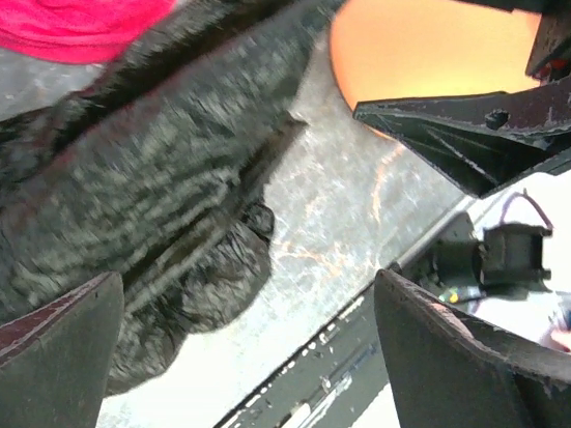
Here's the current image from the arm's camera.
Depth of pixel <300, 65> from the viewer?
243 millimetres

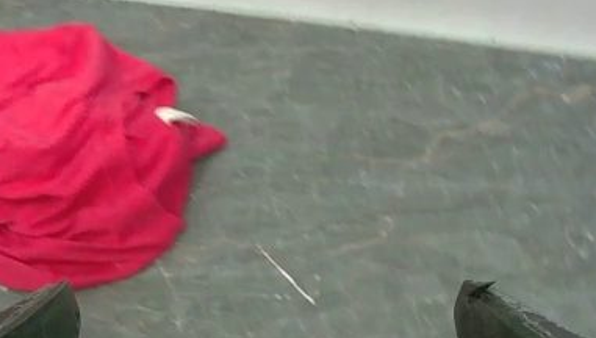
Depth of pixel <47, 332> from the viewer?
126 millimetres

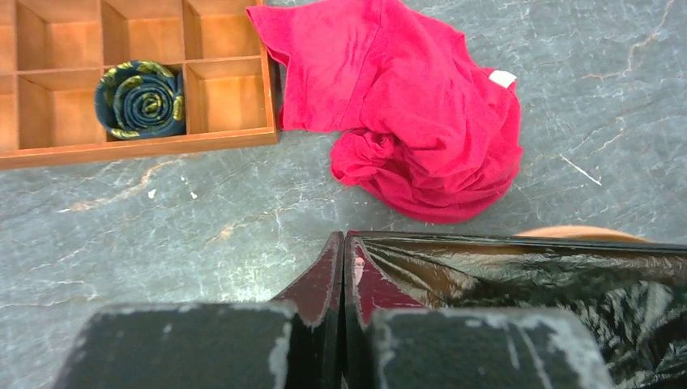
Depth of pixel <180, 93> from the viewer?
349 millimetres

